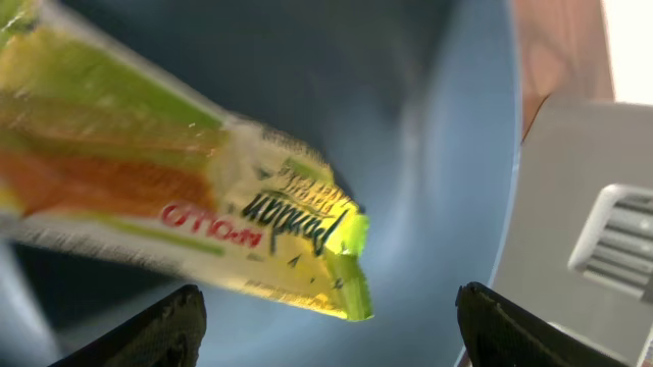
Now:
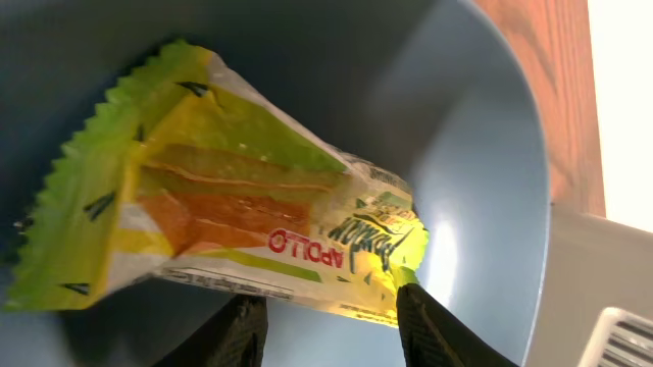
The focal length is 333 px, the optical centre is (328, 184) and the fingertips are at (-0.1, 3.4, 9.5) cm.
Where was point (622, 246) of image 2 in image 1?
[625, 125]
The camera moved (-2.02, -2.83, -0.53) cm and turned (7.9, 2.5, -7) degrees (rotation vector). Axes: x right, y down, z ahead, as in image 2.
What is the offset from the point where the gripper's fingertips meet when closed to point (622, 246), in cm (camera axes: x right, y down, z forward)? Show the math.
Match in image 1: (625, 125)
Lens distortion: small
With the camera's turn undone = (625, 125) rotated by (-7.9, -2.5, 7) degrees = (600, 207)
Shift in y = 207 - 246 = -39 px
Pixels from centre = 207 - 184 = 23 px
Depth = (focal length · move down - pixels from centre · move ahead) / shift = (333 · (-2.83) - 23 · (-0.53)) / (-39) = (-942.39 - (-12.19)) / (-39) = -930.2 / (-39) = 23.9 cm
Right of the camera ≈ 21.4 cm
Down from the camera ≈ 4.5 cm
From the fingertips = (right, down, depth) - fingertips = (21.4, 4.5, 23.9) - (-0.1, 3.4, 9.5) = (21.5, 1.1, 14.4) cm
Would closing now pinch that exact spot? no
